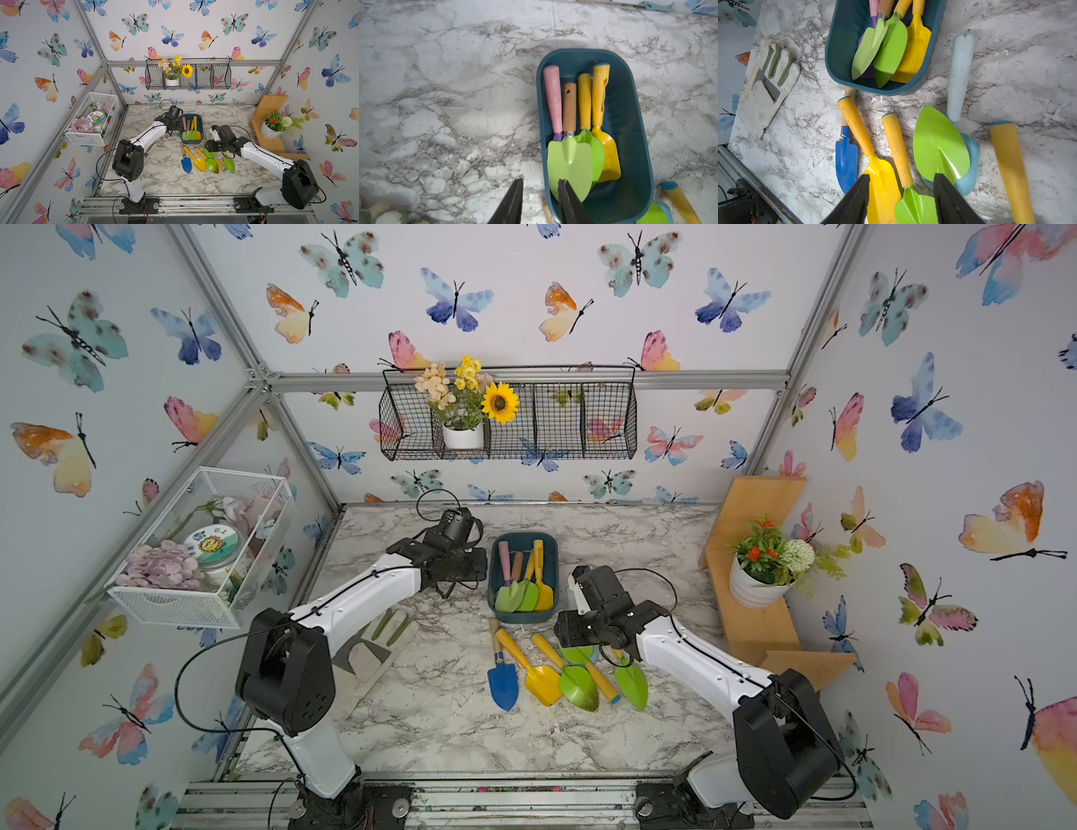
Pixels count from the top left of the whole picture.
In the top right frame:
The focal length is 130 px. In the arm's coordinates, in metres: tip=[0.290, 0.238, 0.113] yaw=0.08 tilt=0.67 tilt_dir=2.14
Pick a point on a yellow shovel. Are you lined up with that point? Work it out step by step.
Yellow shovel: at (883, 186)
Spot straight below the gripper: (921, 157)
Gap right in the picture ≈ -0.066 m
Gap up in the picture ≈ -0.053 m
Picture right, in the arm's axes = (cos(yaw), sin(yaw)) = (cos(0.08), sin(0.08)) = (0.997, 0.080)
Picture up, in the arm's axes = (-sin(yaw), cos(yaw)) = (-0.080, 0.997)
Move = gap right · picture right + gap up · picture up = -0.066 · (0.997, 0.080) + (-0.053) · (-0.080, 0.997) = (-0.062, -0.058) m
New position = tip + move = (0.290, 0.238) + (-0.062, -0.058) = (0.228, 0.180) m
Distance to move = √((-0.062)² + (-0.058)²) = 0.085 m
Lined up (within 0.02 m)? 0.085 ≥ 0.02, so no
